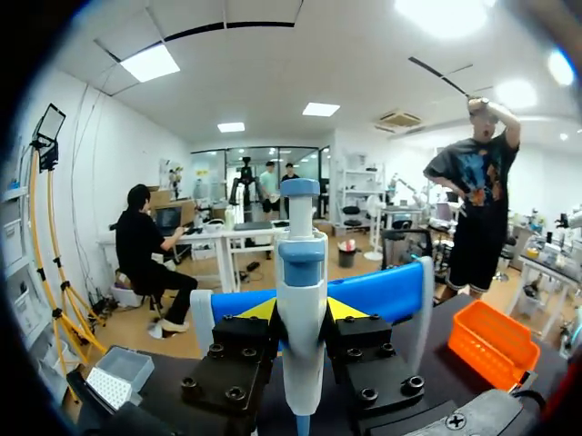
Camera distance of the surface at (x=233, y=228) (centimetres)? Close to 170.4 centimetres.
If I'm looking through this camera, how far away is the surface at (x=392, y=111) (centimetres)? Its depth is about 289.4 centimetres.
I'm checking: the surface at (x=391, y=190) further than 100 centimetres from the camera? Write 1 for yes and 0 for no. 1
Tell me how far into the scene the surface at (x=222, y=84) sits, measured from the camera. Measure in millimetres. Its depth is about 1999 millimetres.
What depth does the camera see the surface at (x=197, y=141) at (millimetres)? 4719 millimetres, roughly.
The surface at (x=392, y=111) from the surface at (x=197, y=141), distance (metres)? It's about 5.133 metres.
